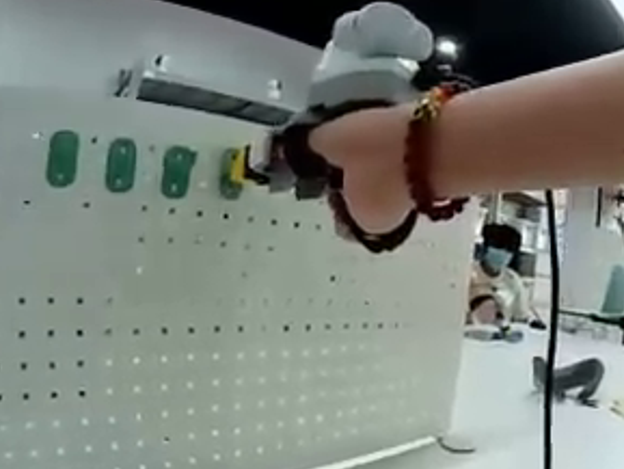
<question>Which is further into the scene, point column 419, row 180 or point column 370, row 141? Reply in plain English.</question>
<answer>Comparing point column 370, row 141 and point column 419, row 180, the more distant object is point column 370, row 141.</answer>
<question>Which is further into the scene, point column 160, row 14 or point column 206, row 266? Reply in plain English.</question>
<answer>Comparing point column 206, row 266 and point column 160, row 14, the more distant object is point column 160, row 14.</answer>
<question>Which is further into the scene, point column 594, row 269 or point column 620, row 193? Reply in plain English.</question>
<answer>Comparing point column 620, row 193 and point column 594, row 269, the more distant object is point column 594, row 269.</answer>
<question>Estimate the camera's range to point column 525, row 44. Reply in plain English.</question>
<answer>The depth of point column 525, row 44 is 327 cm.</answer>
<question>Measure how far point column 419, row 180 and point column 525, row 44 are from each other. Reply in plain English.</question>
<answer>The segment joining point column 419, row 180 and point column 525, row 44 has a length of 384 cm.</answer>
